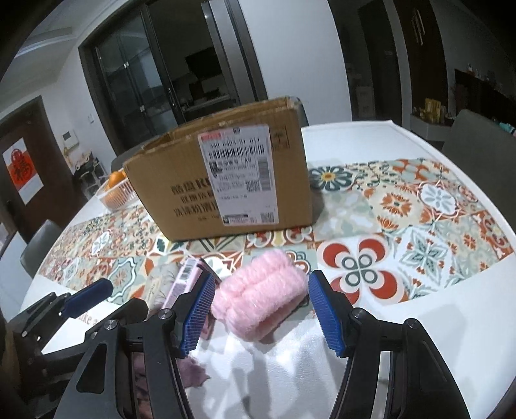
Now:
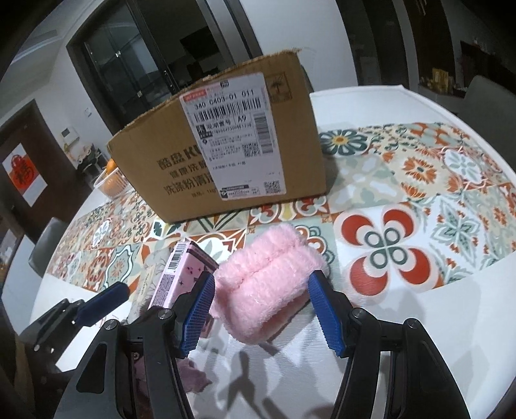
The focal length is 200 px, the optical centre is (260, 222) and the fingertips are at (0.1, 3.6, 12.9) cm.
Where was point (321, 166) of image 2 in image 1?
[309, 202]
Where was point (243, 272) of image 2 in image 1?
[244, 283]
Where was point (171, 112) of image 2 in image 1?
[189, 148]
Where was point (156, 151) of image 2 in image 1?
[171, 177]
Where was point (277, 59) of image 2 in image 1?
[281, 114]
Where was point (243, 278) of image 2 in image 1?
[245, 288]
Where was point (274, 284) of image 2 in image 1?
[268, 293]
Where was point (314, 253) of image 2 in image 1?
[300, 272]
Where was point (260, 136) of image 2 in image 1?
[261, 176]
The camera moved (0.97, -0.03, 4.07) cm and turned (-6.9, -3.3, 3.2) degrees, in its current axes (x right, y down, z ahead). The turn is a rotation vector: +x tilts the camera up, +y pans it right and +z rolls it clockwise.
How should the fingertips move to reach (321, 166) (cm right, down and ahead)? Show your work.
Match in image 1: (309, 202)
Lens distortion: small
With the camera's turn undone = (309, 202) rotated by (6.9, 3.3, -3.2) degrees = (321, 174)
Shift in y = 174 − 166 = 8 px, too small to triangulate
Depth ≈ 18.2 cm
Right of the camera ≈ 5.9 cm
Down from the camera ≈ -5.4 cm
From the fingertips = (right, down, depth) − fingertips = (5.9, -5.4, 18.2) − (0.1, 3.6, 12.9) = (5.8, -9.0, 5.3) cm
Between the fingers? no
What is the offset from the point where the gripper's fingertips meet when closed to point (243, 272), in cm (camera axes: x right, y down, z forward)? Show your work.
Match in image 1: (244, 283)
Lens distortion: small
With the camera's turn undone = (244, 283) rotated by (6.9, 3.3, -3.2) degrees = (259, 258)
Shift in x = 259 − 243 = 16 px
Pixels from centre = 259 − 260 = -1 px
Depth = (focal length × move right − pixels from centre × move ahead) / shift = (200 × 0.97 − (-1) × 4.07) / 16 = (194 − (-4.07)) / 16 = 198.07 / 16 = 12.4 cm
Right of the camera = (x − centre x) × depth / focal length = (243 − 260) × 12.4 / 200 = -1.1 cm
Down from the camera = (y − centre y) × depth / focal length = (272 − 222) × 12.4 / 200 = 3.1 cm
From the fingertips = (right, down, depth) − fingertips = (-1.1, 3.1, 12.4) − (0.1, 3.6, 12.9) = (-1.2, -0.5, -0.5) cm
Between the fingers? yes
